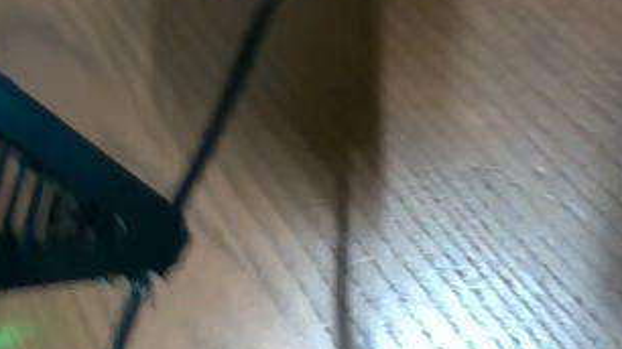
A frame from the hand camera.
lens-to-point x=608, y=67 distance: 0.15 m.
foreground pick, point x=224, y=274 vs point x=425, y=84: Point x=425, y=84.
depth reading for point x=98, y=21: 0.26 m.
